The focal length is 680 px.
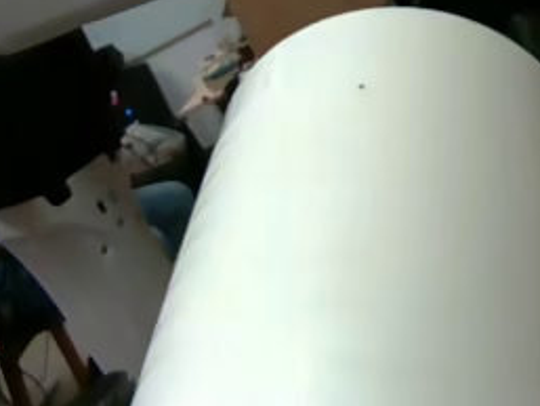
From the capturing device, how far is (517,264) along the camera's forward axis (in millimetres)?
80

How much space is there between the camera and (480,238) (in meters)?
0.08

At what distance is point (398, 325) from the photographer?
72 mm

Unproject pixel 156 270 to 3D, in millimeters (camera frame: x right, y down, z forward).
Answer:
(-62, 38, 403)

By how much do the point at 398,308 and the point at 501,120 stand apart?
1.46 inches

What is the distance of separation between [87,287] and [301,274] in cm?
31.8

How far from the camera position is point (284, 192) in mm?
88

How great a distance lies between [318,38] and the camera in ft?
0.36

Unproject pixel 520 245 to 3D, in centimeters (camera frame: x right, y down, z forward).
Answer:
(3.1, 0.5, 8.2)

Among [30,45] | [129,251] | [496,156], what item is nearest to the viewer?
[496,156]

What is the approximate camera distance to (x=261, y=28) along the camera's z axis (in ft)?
3.27

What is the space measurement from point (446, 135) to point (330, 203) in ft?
0.07

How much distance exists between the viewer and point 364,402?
6.7cm

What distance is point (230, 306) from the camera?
8.0 centimetres

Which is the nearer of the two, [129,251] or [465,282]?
[465,282]

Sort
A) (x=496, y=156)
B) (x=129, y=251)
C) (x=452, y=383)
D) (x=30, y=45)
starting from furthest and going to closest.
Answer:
(x=129, y=251) > (x=30, y=45) > (x=496, y=156) > (x=452, y=383)

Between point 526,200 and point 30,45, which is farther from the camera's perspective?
point 30,45

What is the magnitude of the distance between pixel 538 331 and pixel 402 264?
1.8 centimetres

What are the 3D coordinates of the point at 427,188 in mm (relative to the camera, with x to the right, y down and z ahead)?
(20, -2, 84)

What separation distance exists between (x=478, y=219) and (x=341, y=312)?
0.072 feet

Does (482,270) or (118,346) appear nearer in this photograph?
(482,270)

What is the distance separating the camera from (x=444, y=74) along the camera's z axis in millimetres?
98
